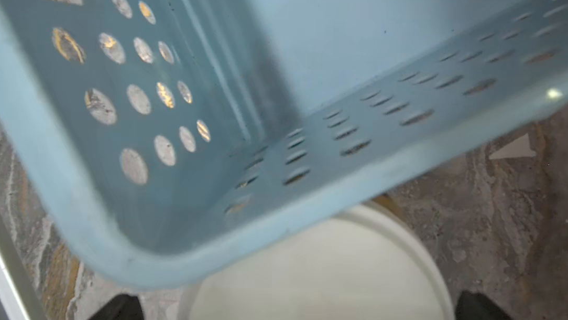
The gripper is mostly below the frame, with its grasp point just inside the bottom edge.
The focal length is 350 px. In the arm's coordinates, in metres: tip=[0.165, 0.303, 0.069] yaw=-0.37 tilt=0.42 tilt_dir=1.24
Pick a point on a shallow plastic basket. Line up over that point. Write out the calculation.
Shallow plastic basket: at (320, 60)
Where the gripper would land: (308, 313)
Gap right in the picture ≈ 0.003 m
Gap up in the picture ≈ 0.069 m
Picture right, in the arm's axes = (cos(yaw), sin(yaw)) = (cos(-0.37), sin(-0.37)) = (0.932, -0.362)
Picture up, in the arm's axes = (-sin(yaw), cos(yaw)) = (0.362, 0.932)
Move = gap right × picture right + gap up × picture up = 0.003 × (0.932, -0.362) + 0.069 × (0.362, 0.932) = (0.028, 0.063) m
Target = tip + move = (0.165, 0.303) + (0.028, 0.063) = (0.193, 0.366) m
Distance to move = √(0.028² + 0.063²) = 0.069 m
Lined up before the move (within 0.02 m)? 0.069 ≥ 0.02, so no
